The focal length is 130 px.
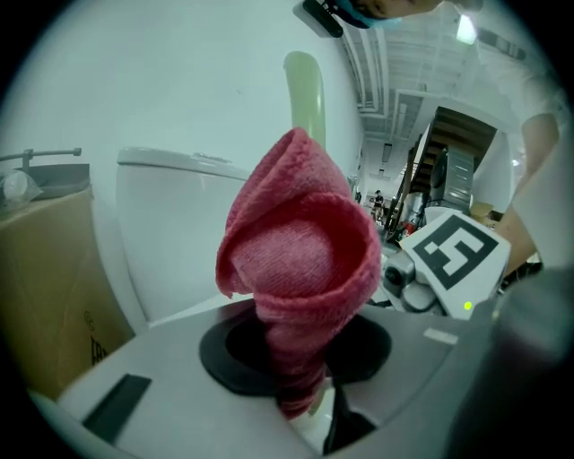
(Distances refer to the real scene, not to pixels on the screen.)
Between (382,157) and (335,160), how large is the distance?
12.480 ft

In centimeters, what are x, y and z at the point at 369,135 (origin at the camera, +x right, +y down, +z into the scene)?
(218.8, -250.2, 288.8)

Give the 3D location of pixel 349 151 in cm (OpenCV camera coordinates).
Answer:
(100.9, -129.1, 195.5)

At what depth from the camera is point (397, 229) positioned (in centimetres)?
206.1

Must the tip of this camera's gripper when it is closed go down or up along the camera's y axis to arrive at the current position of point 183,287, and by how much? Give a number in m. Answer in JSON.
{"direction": "down", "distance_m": 0.075}

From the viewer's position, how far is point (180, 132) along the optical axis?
29.5cm

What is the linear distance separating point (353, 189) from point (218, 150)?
94.68 inches

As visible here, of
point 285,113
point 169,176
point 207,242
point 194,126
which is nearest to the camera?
point 169,176

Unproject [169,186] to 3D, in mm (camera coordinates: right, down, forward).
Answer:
(-198, -72, 178)

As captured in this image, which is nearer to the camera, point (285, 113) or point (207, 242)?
point (207, 242)

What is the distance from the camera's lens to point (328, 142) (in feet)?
4.021

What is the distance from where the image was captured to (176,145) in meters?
0.301

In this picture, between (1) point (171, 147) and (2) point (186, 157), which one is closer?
(2) point (186, 157)

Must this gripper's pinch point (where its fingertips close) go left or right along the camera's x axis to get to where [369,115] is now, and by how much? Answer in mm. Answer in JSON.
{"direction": "right", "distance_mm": 1585}

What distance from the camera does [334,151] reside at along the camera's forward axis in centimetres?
139.1

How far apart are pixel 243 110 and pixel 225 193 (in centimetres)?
43.6

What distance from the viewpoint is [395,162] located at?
3711 mm

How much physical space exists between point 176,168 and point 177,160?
0.014 metres

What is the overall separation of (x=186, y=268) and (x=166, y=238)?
0.079 metres

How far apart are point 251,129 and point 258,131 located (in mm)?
44

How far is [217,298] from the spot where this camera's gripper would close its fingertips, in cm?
27.0

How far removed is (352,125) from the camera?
1.792 meters

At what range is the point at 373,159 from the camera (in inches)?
164.46

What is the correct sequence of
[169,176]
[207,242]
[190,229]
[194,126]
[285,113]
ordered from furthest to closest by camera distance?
[285,113] > [194,126] > [207,242] > [190,229] > [169,176]

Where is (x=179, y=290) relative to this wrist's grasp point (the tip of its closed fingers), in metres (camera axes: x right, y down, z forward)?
(-0.244, 0.080, 0.122)

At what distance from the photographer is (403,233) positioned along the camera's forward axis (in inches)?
73.03

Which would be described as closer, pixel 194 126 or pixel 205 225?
pixel 205 225
